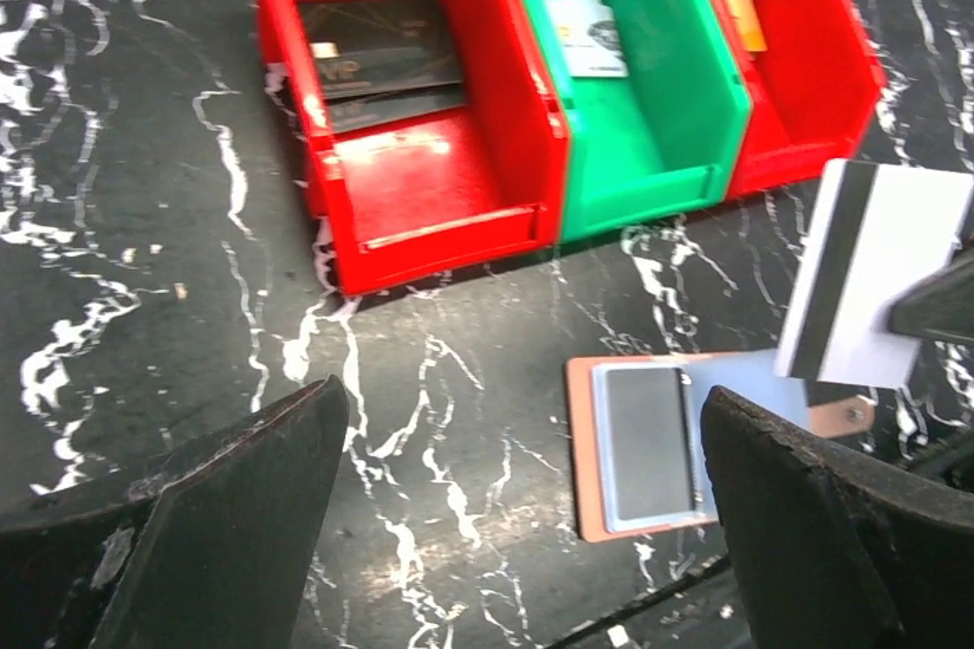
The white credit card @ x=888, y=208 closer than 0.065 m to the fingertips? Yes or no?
No
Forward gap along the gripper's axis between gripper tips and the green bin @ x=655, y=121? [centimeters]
28.0 cm
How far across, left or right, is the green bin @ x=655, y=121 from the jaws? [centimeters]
8.8 cm right
